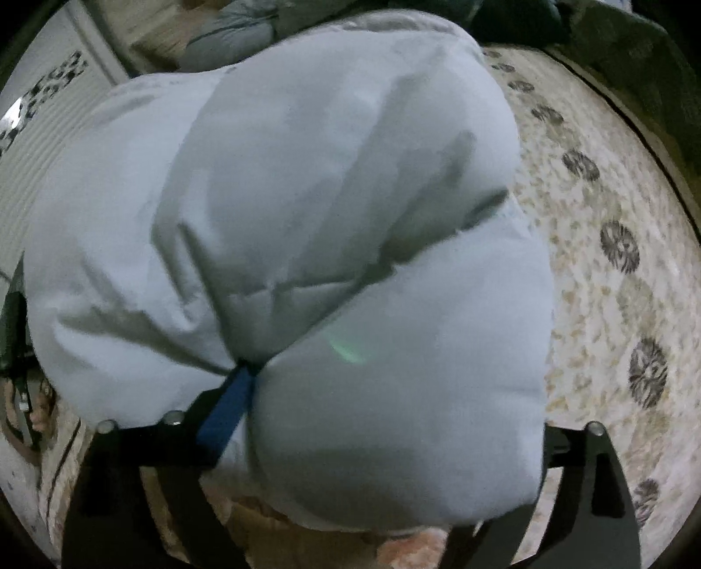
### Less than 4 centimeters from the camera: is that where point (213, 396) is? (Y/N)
N

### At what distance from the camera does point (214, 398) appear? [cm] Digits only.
7.8

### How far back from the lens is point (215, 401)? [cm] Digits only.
7.6

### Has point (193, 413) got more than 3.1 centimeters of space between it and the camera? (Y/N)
Y

